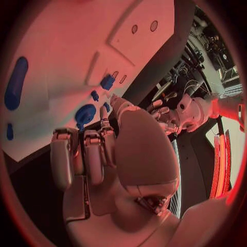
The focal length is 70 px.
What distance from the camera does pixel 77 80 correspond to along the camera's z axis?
0.306 feet

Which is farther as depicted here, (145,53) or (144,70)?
(144,70)

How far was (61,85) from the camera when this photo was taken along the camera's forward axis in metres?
0.08

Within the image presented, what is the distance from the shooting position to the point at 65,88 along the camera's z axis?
0.281 ft

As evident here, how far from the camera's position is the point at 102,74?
114mm

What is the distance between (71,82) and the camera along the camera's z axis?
87 millimetres

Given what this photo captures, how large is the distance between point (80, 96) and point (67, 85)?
3.9 centimetres

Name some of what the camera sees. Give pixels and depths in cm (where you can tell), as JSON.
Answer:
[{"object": "blue block", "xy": [107, 82], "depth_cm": 12.2}, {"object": "long blue cylinder", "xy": [15, 82]}]

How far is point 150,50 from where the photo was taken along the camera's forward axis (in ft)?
0.44

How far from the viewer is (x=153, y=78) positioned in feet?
1.13

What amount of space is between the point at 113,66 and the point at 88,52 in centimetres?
5.5

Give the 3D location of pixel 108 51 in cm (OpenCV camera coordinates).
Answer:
(-2.2, -9.4, 8.9)

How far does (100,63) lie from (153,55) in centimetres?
17.2

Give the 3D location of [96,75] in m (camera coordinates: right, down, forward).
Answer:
(-0.044, -0.068, 0.107)

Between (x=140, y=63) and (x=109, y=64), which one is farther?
(x=140, y=63)

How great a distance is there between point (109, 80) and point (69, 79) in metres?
0.07

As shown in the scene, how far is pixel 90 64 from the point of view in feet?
0.29
